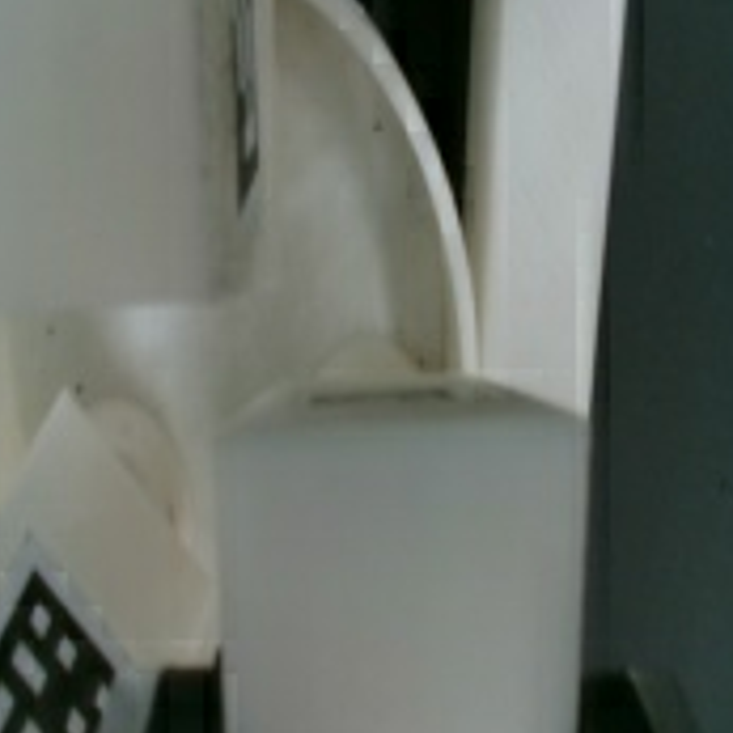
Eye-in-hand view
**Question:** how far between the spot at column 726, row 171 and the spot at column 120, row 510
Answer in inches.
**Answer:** Approximately 5.3 in.

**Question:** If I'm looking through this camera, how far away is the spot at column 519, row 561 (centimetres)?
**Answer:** Approximately 7.6 cm.

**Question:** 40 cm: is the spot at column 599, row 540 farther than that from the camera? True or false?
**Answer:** False.

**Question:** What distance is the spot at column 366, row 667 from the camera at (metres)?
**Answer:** Approximately 0.075 m.

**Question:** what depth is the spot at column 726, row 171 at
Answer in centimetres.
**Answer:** Approximately 15.1 cm.

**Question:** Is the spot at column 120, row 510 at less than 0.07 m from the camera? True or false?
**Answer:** False.

